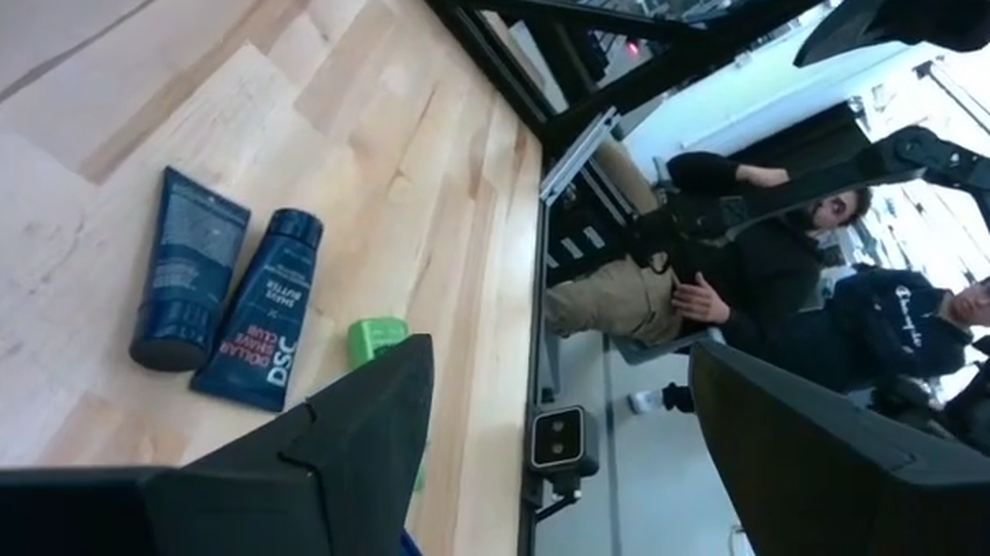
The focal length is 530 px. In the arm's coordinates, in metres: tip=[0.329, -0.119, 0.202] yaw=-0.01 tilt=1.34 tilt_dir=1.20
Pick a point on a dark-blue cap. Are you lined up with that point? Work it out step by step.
Dark-blue cap: pixel (293, 223)
Where the gripper would land, going straight down: (90, 541)
Error right in the image ≈ 0.002 m
Error up in the image ≈ 0.152 m
Image right, in the arm's axes = (cos(yaw), sin(yaw)) = (cos(-0.01), sin(-0.01)) = (1.000, -0.010)
Image up, in the arm's axes = (-sin(yaw), cos(yaw)) = (0.010, 1.000)
Move = error right × image right + error up × image up = 0.002 × (1.000, -0.010) + 0.152 × (0.010, 1.000) = (0.004, 0.152) m
Target = tip + move = (0.329, -0.119) + (0.004, 0.152) = (0.333, 0.033) m
Length of the move = √(0.004² + 0.152²) = 0.152 m
Lined up (within 0.02 m)? 0.152 ≥ 0.02, so no
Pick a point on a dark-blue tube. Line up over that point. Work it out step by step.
Dark-blue tube: pixel (246, 373)
Where the gripper would land, going straight down: (90, 541)
Error right in the image ≈ 0.021 m
Error up in the image ≈ 0.076 m
Image right, in the arm's axes = (cos(yaw), sin(yaw)) = (cos(-0.01), sin(-0.01)) = (1.000, -0.010)
Image up, in the arm's axes = (-sin(yaw), cos(yaw)) = (0.010, 1.000)
Move = error right × image right + error up × image up = 0.021 × (1.000, -0.010) + 0.076 × (0.010, 1.000) = (0.022, 0.076) m
Target = tip + move = (0.329, -0.119) + (0.022, 0.076) = (0.351, -0.043) m
Length of the move = √(0.022² + 0.076²) = 0.079 m
Lined up to begin with (within 0.02 m)? 0.079 ≥ 0.02, so no
